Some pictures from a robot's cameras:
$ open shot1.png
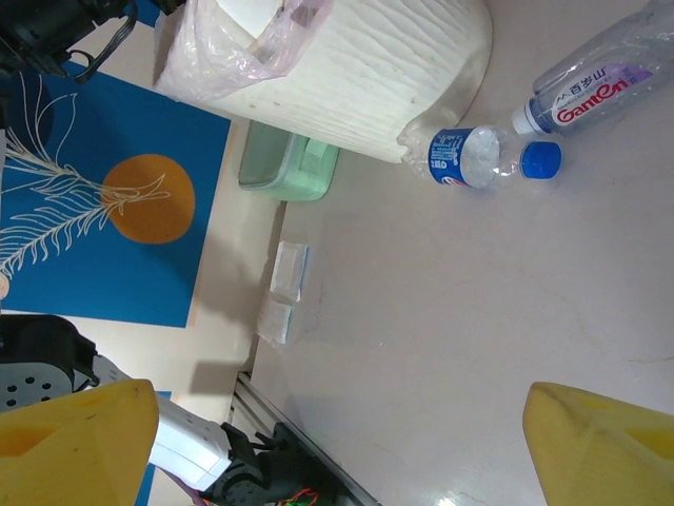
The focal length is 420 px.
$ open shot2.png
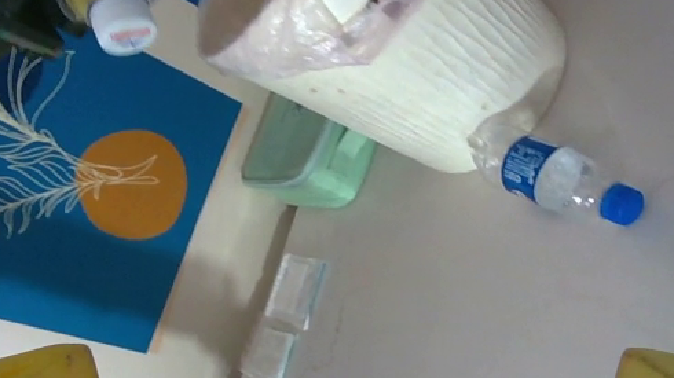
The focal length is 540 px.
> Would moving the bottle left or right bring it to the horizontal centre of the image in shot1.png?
left
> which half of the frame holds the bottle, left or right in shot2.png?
right
